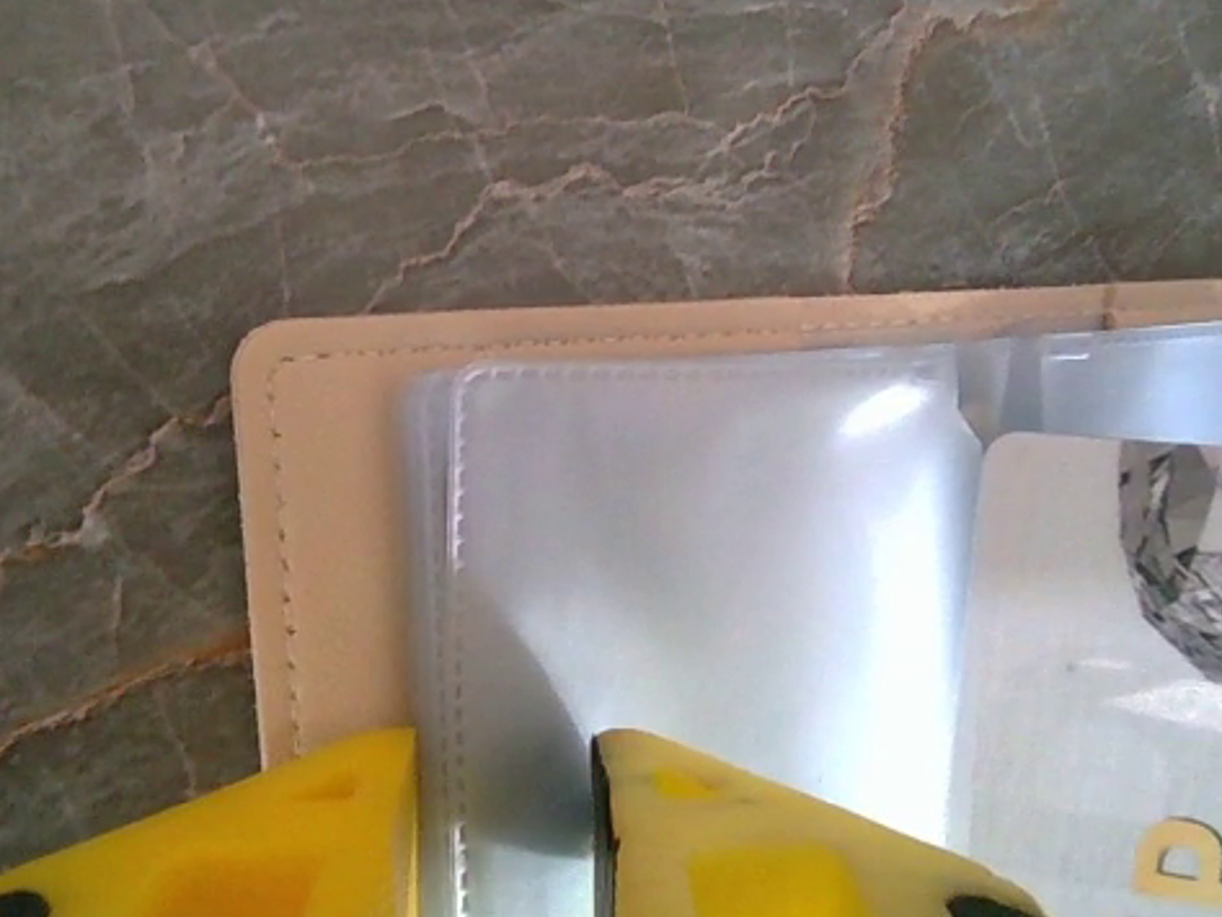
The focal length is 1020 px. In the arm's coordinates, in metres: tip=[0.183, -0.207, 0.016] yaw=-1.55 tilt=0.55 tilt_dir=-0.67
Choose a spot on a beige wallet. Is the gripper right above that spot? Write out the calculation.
Beige wallet: pixel (324, 541)
Going straight down, the gripper lands at: (504, 775)
Offset right in the picture ≈ -0.016 m
Offset up in the picture ≈ 0.023 m
Picture right, in the arm's axes = (cos(yaw), sin(yaw)) = (cos(-1.55), sin(-1.55)) = (0.021, -1.000)
Picture up, in the arm's axes = (-sin(yaw), cos(yaw)) = (1.000, 0.021)
Move = offset right × picture right + offset up × picture up = -0.016 × (0.021, -1.000) + 0.023 × (1.000, 0.021) = (0.023, 0.016) m
New position = tip + move = (0.183, -0.207) + (0.023, 0.016) = (0.206, -0.191) m
Distance to move = √(0.023² + 0.016²) = 0.028 m
Lined up (within 0.02 m)? 0.028 ≥ 0.02, so no
